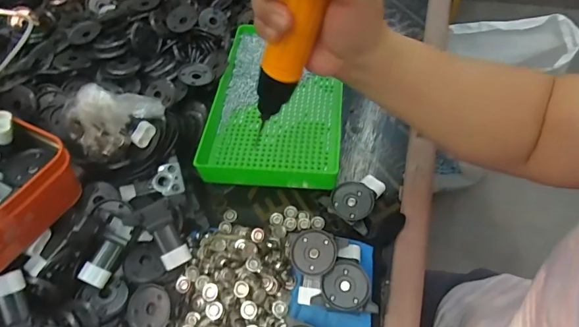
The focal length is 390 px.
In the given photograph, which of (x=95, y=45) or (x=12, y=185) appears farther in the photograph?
(x=95, y=45)

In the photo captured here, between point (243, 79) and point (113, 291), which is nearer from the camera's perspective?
point (113, 291)

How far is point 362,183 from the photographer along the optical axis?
409 millimetres

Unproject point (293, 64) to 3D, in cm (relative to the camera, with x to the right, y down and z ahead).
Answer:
(0.3, -7.2, 28.4)

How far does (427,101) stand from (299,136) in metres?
0.169

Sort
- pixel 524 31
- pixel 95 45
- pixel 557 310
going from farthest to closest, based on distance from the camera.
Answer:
pixel 524 31, pixel 95 45, pixel 557 310

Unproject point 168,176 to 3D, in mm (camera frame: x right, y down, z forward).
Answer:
(-127, 13, 407)

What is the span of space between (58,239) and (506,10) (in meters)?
2.230

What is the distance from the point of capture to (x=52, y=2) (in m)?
0.575

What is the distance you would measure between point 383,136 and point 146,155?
10.55 inches

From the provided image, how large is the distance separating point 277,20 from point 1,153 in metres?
0.280

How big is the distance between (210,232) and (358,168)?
17.6 centimetres

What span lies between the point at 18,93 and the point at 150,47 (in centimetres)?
15.8

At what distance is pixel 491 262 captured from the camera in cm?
102.8

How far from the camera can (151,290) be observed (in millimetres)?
362

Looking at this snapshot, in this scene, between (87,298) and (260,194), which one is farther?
(260,194)

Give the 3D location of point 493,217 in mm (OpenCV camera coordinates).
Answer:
(554, 146, 1063)

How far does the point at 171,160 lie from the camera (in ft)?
1.342

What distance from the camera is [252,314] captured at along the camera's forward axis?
353mm

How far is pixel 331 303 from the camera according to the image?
0.340 m

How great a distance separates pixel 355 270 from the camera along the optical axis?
0.353m

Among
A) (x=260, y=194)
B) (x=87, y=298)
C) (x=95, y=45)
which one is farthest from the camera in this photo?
(x=95, y=45)

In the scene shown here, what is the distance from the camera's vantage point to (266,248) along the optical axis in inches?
15.25
